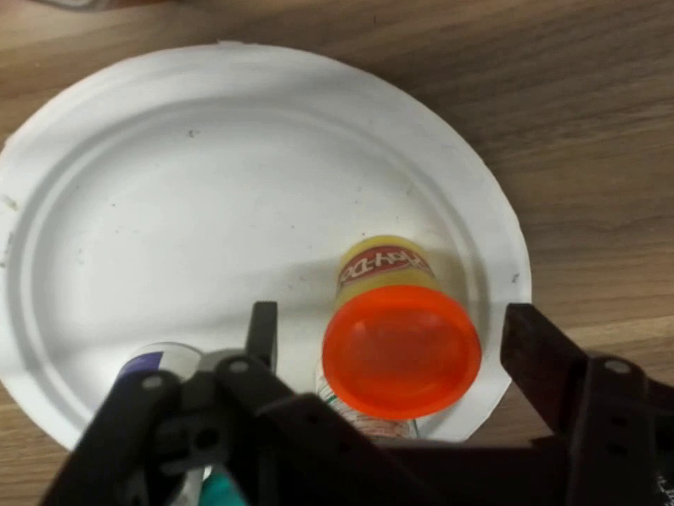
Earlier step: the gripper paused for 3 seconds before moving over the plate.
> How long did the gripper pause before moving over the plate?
3 seconds
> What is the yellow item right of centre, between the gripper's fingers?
A Play-Doh tub
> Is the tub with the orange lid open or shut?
Shut
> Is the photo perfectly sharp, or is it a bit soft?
The photo is a bit soft, with fine details slightly blurred.
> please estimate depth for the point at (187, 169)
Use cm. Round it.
19
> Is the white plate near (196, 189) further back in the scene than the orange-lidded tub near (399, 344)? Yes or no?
Yes.
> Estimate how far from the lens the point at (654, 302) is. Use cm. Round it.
23
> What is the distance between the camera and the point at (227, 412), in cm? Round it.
11
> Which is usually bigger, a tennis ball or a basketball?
A basketball is usually bigger than a tennis ball.
